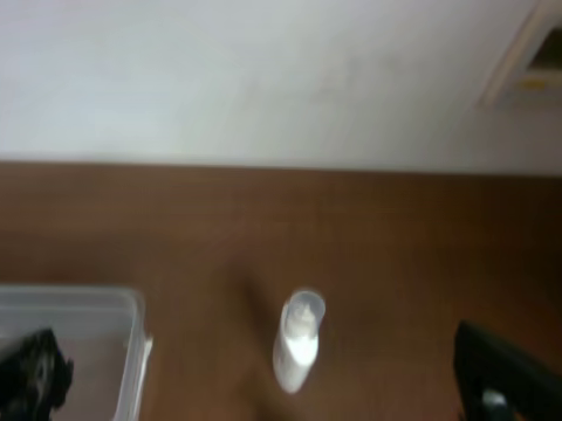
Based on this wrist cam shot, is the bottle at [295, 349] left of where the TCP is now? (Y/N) N
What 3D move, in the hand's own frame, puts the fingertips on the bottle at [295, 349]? 47 millimetres right, 180 millimetres down and 182 millimetres forward
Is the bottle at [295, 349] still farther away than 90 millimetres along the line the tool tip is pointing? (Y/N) Y
